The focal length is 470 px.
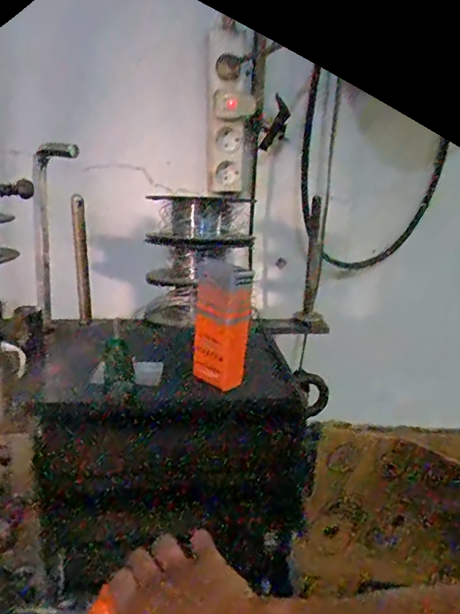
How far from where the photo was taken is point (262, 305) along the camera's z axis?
94.7cm

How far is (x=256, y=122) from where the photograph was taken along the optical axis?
770 millimetres

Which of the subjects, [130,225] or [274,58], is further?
[130,225]

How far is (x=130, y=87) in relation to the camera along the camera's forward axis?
2.513ft

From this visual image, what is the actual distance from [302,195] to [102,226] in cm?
36.0

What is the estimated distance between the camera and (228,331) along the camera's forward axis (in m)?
0.381

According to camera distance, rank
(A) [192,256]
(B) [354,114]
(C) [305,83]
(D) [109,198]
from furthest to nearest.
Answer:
(D) [109,198]
(C) [305,83]
(B) [354,114]
(A) [192,256]

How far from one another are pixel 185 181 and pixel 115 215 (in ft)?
0.462

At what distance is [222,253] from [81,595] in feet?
1.193

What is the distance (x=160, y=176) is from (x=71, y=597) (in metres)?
0.638

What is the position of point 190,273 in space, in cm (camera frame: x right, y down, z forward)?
(-4.7, -3.9, 54.8)

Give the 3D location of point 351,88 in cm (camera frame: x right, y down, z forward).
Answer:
(17.4, -31.2, 66.8)

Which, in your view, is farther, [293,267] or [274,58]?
[293,267]

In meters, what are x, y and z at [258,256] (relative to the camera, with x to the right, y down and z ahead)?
(0.055, -0.099, 0.908)

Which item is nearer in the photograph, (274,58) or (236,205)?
(236,205)

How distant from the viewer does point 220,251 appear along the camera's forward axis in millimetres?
556

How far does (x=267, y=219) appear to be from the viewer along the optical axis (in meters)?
0.860

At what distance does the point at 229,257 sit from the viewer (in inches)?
22.20

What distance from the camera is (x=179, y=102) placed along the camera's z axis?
779 mm

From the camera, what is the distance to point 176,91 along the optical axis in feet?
2.534

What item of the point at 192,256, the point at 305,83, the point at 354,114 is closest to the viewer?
the point at 192,256

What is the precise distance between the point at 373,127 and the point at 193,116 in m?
0.360
